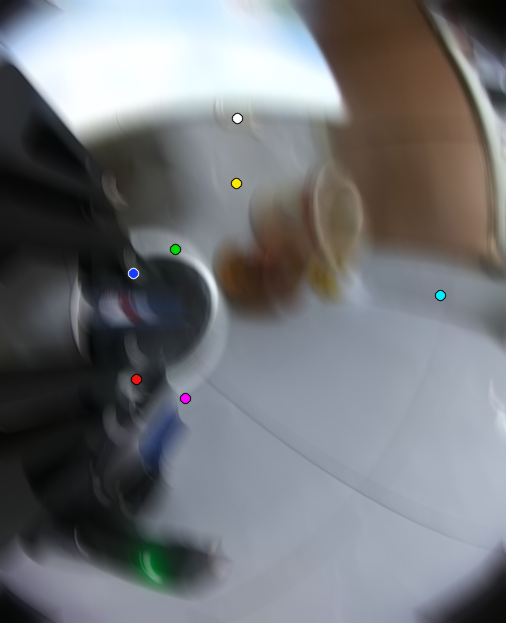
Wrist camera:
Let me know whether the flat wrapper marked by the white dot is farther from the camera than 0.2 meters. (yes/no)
yes

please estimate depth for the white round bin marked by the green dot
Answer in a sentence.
The white round bin marked by the green dot lies at roughly 0.344 meters from the camera.

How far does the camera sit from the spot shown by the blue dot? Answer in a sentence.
The camera sees the spot shown by the blue dot at a depth of 0.077 meters.

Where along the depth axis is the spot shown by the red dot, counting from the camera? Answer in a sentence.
Seen from the camera, the spot shown by the red dot lies at a depth of 0.364 meters.

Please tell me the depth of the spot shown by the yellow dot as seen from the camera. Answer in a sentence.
From the viewpoint of this photo, the spot shown by the yellow dot is 0.671 meters away.

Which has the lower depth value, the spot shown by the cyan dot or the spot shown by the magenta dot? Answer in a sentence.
Depth-wise, of the spot shown by the cyan dot and the spot shown by the magenta dot, the nearer is the spot shown by the magenta dot.

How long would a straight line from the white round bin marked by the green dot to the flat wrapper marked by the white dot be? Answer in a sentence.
The flat wrapper marked by the white dot lies at a distance from the white round bin marked by the green dot of about 0.599 meters.

